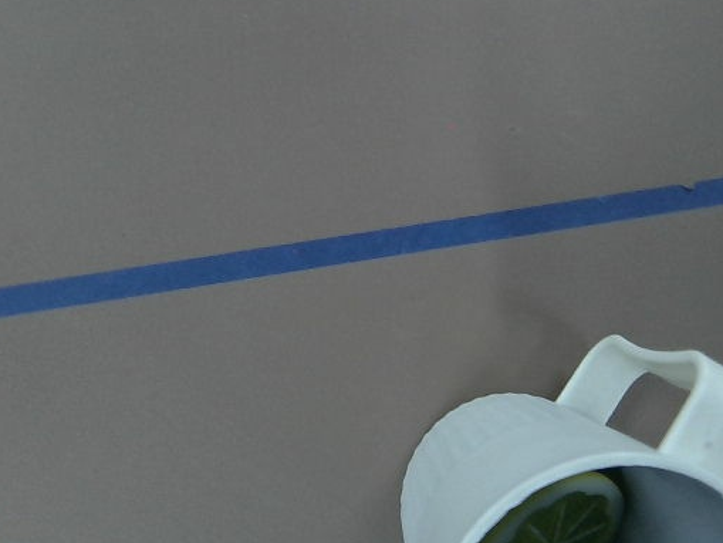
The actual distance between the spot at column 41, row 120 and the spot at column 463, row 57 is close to 5.9 inches.
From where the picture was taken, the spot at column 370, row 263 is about 9.2 inches away.
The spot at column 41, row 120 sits 9.1 inches from the camera.
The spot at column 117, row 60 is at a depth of 9.2 inches.
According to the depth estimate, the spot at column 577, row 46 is 9.4 inches from the camera.
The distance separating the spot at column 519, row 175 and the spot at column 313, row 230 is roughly 3.0 inches.
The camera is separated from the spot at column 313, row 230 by 9.2 inches.
